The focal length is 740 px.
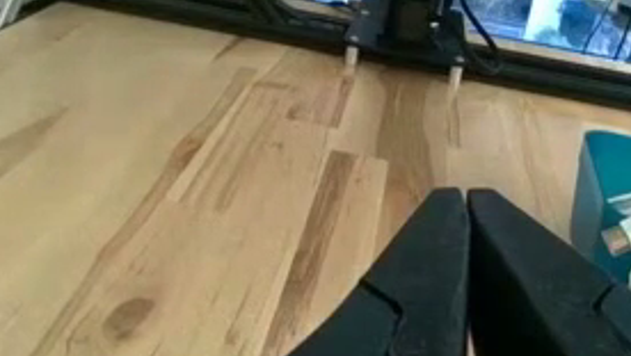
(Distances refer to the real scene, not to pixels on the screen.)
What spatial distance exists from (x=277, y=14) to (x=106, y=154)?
0.307m

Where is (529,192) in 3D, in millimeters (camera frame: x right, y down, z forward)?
(157, 11, 532)

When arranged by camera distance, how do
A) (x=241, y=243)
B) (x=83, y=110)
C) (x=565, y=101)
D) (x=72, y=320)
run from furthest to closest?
(x=565, y=101), (x=83, y=110), (x=241, y=243), (x=72, y=320)

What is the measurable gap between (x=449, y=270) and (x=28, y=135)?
47.5cm

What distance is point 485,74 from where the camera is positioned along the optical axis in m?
0.729

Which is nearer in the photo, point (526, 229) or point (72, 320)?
point (526, 229)

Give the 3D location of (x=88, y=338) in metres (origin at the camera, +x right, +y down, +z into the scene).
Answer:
(-0.098, 0.069, 0.350)

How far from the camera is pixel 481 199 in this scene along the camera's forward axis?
0.101 metres

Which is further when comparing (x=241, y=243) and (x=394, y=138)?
(x=394, y=138)

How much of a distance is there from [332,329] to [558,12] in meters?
3.493

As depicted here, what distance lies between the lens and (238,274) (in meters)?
0.403

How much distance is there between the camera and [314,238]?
1.453 ft

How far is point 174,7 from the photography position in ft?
2.483

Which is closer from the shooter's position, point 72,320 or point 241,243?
point 72,320

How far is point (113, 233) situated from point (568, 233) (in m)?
0.284

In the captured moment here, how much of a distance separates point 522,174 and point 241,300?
0.874ft

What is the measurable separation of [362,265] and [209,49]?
13.68 inches

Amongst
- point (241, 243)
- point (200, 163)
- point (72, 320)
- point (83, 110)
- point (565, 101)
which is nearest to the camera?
point (72, 320)

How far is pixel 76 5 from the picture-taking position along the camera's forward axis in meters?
0.759

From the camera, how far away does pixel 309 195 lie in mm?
488

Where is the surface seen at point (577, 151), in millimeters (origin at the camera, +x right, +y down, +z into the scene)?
(221, -22, 606)

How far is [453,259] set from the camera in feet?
0.265

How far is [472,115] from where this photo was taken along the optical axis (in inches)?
25.48
